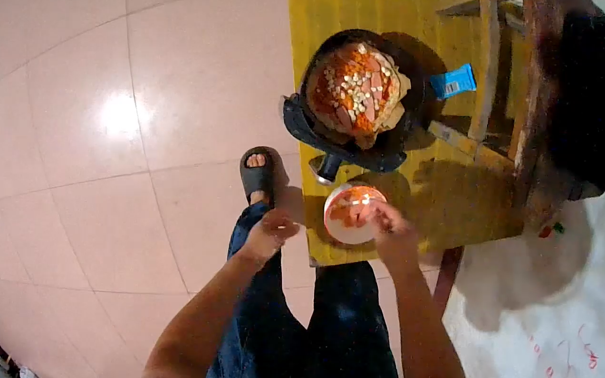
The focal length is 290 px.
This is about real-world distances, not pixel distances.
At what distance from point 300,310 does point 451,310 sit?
817 mm

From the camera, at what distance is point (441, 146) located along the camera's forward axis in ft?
1.939

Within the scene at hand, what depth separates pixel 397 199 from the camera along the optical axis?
2.101 feet

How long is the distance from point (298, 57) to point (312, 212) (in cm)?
32.6

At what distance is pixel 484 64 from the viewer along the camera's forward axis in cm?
36.2

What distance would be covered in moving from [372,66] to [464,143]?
0.213 metres

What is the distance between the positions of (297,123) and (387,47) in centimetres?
23.8

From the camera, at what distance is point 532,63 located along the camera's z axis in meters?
0.252

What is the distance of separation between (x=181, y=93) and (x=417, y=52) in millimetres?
737

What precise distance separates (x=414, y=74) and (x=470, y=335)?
3.263 ft

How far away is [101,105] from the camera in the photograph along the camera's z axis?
0.869m

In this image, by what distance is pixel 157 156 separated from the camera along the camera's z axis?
0.965 metres

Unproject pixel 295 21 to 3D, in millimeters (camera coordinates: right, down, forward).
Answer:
(-15, -312, 479)

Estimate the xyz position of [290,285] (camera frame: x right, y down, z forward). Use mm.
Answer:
(-32, 251, 737)

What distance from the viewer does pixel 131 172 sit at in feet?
3.241

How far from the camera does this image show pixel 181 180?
99.9cm

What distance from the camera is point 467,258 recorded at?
972 mm

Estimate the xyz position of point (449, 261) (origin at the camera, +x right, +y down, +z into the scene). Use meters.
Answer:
(0.626, 0.304, 1.106)
